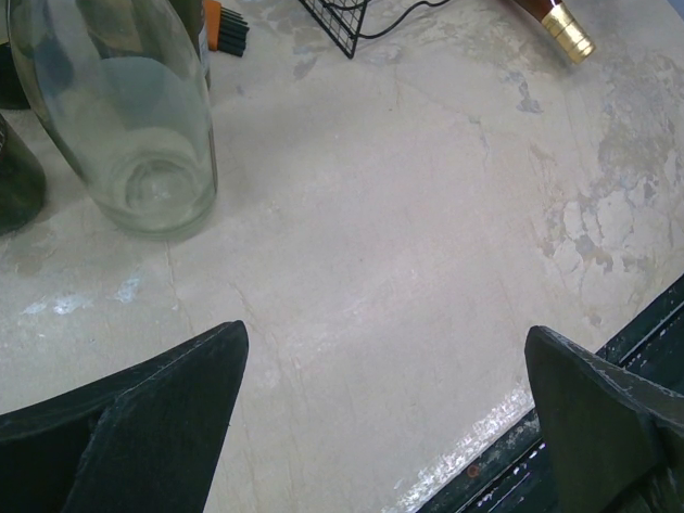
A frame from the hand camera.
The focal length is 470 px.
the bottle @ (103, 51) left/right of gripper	Left
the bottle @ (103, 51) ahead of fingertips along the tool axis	4 in
